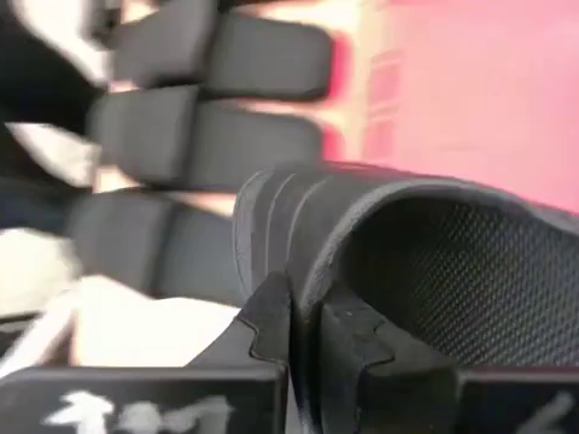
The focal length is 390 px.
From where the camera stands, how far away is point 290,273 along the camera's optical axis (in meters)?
0.099

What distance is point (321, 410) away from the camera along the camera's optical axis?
3.28 inches

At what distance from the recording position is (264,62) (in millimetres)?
450

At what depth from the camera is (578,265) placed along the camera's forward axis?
0.116m

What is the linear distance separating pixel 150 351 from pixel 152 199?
173 mm

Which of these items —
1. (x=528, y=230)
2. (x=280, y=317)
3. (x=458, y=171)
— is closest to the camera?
(x=280, y=317)

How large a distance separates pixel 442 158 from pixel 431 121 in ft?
0.136

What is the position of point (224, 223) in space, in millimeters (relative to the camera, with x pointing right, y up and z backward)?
(-73, -8, -431)

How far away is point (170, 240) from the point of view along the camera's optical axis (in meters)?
0.427

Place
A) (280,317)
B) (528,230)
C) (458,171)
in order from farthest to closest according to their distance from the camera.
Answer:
(458,171) → (528,230) → (280,317)

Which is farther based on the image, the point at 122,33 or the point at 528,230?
the point at 122,33

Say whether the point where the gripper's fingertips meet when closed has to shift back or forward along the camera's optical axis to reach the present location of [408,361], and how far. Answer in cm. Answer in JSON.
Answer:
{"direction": "back", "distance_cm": 5.0}

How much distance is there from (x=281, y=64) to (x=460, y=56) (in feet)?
0.619

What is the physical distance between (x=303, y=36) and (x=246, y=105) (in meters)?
0.102

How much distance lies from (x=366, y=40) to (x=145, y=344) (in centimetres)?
42.0

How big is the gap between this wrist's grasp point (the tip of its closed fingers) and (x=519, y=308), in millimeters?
70

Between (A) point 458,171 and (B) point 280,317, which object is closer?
(B) point 280,317

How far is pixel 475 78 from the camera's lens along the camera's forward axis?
0.411 m

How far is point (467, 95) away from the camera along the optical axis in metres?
0.409

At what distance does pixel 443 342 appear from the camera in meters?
0.132

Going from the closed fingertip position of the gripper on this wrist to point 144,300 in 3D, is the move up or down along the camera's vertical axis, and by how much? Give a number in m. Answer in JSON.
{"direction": "down", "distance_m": 0.078}

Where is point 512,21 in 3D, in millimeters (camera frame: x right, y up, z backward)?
(224, 198, -412)

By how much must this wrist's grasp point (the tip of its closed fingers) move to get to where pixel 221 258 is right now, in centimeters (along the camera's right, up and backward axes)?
(-7.7, -2.6, -31.2)

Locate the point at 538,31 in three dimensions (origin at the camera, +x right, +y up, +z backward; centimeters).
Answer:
(24.5, 18.3, -40.6)

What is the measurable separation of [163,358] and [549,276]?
39.9cm

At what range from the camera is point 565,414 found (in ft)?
0.123

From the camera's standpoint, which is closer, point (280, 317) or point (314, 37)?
point (280, 317)
